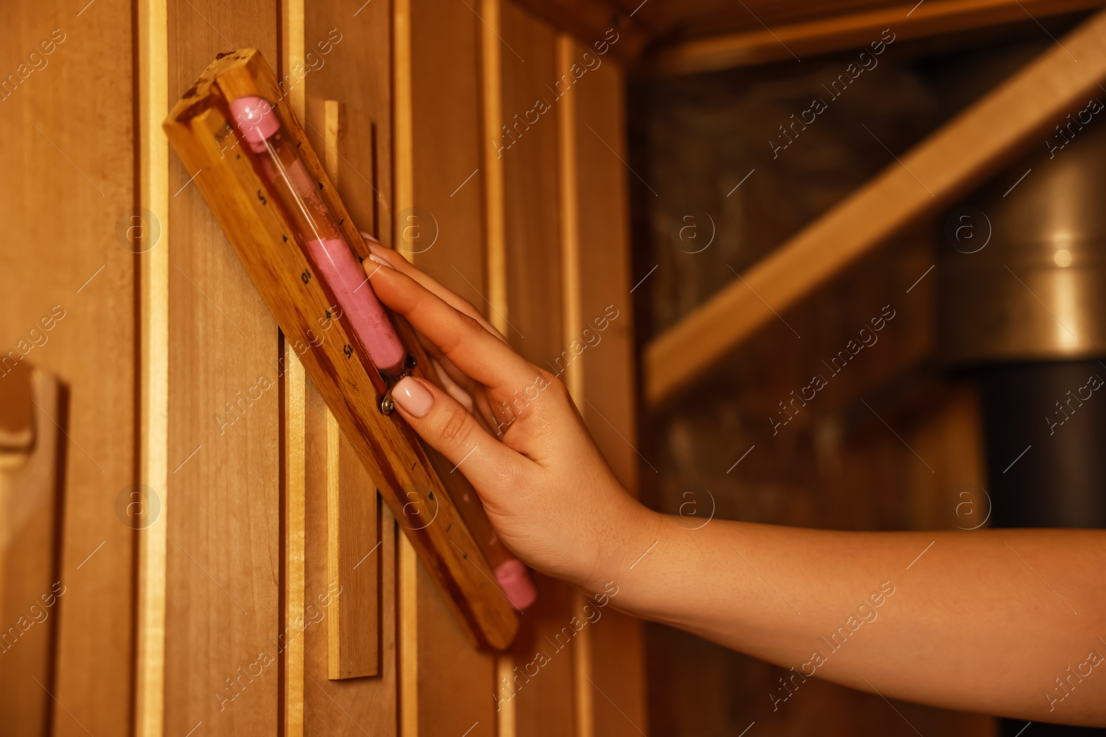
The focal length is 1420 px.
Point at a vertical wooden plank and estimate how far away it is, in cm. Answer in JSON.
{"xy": [348, 510], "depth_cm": 76.6}
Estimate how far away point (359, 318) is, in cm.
72.1
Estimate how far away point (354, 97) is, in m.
0.81
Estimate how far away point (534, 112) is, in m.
0.99
